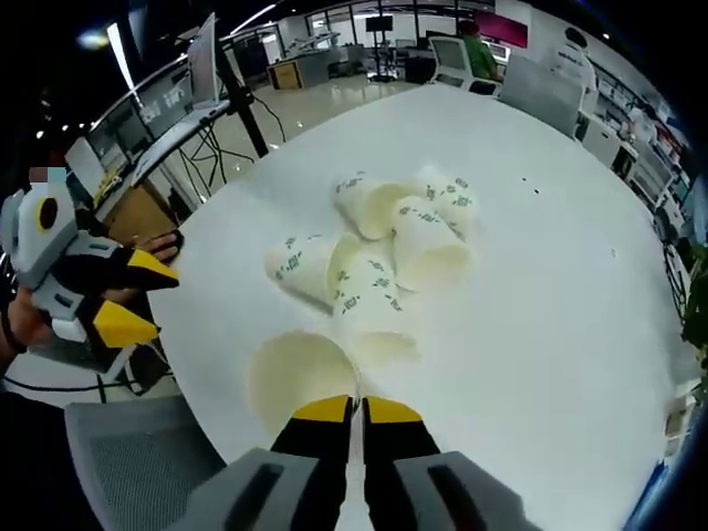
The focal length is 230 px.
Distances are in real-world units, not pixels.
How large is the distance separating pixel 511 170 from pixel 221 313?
0.541 metres

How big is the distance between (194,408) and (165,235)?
30.0 centimetres

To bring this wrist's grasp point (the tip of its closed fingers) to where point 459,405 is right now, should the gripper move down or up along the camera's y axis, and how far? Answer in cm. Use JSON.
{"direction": "down", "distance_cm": 5.9}

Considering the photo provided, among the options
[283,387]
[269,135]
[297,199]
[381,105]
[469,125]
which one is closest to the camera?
[283,387]

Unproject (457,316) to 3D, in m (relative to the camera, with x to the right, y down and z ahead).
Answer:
(0.106, 0.034, 0.224)

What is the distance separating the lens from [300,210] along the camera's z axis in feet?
1.072

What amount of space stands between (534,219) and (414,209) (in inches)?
8.88

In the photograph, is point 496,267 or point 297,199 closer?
point 496,267

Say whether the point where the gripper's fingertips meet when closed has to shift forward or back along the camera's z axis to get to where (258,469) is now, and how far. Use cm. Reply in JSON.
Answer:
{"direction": "back", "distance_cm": 8.3}

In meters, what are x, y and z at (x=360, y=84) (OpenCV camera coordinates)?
(0.083, -3.452, 2.905)

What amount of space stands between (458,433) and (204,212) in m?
0.529

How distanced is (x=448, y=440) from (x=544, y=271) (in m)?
0.239

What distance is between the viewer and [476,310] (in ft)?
0.734

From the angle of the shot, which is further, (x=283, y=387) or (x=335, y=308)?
(x=335, y=308)

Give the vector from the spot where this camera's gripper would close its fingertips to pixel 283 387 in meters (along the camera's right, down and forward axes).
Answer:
(-0.058, 0.012, 0.009)

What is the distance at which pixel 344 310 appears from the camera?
0.180m

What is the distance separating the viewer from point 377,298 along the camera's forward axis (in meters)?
0.176

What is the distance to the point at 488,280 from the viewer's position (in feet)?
0.780

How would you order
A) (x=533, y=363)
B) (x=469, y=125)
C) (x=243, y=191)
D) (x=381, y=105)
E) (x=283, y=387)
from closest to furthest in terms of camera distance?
(x=283, y=387) → (x=533, y=363) → (x=243, y=191) → (x=469, y=125) → (x=381, y=105)

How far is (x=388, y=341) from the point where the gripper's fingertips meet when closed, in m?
0.056

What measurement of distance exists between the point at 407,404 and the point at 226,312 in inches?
9.25

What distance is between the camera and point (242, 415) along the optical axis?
0.649 feet

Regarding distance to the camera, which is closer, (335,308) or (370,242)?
(335,308)

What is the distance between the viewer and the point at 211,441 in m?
0.182

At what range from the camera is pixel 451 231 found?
8.27 inches

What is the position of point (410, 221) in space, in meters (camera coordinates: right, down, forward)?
(0.055, -0.062, 0.220)

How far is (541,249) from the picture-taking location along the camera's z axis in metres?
0.247
